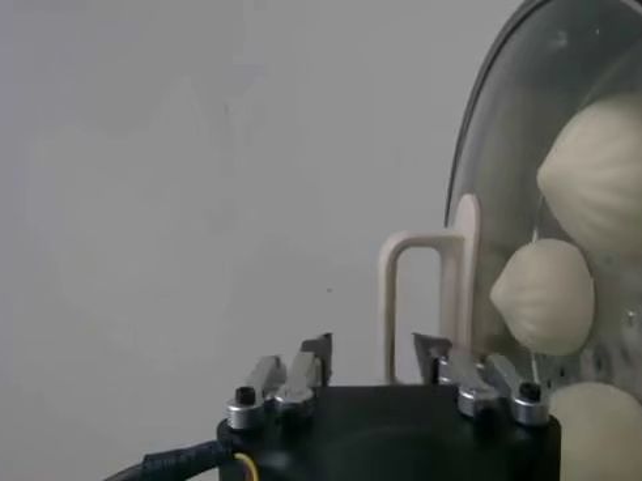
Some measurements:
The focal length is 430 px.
Q: Along the viewing direction, how far away is point (x=186, y=79)? A rough figure will do. Spell it out.
A: Fifty-five centimetres
Q: What depth would a depth sensor at the camera report for point (x=181, y=272)? A rough figure will do. Spell it out.
A: Fifty-seven centimetres
Q: In this image, is point (x=256, y=93) over 24 centimetres away from the camera? True or false?
A: True
Q: What is the Euclidean distance between point (x=164, y=336) and point (x=30, y=319)? A rough figure will do. Spell it out.
A: Eighteen centimetres
Q: How much distance lies between point (x=181, y=272) and point (x=256, y=93), point to point? A rough figure will do. Spell it out.
A: Twenty-five centimetres
